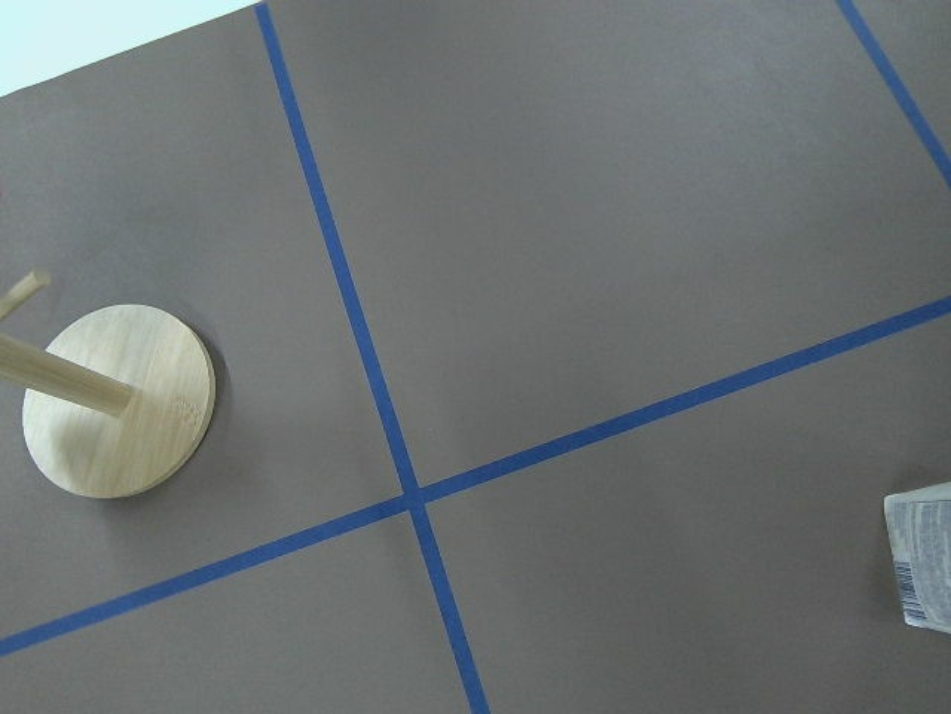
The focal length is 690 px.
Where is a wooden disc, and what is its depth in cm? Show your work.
Position in the image: (97, 454)
Opposite edges: (76, 492), (163, 313)
Size in pixels = sqrt((163 - 76)^2 + (492 - 313)^2) = 199 px
Real size: about 12.5 cm
Distance from the camera = focal length * real size / size in pixels = 690 * 12.5 / 199 = 43.3 cm
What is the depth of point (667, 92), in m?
0.48
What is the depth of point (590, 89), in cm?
49.1
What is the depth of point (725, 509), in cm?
41.1
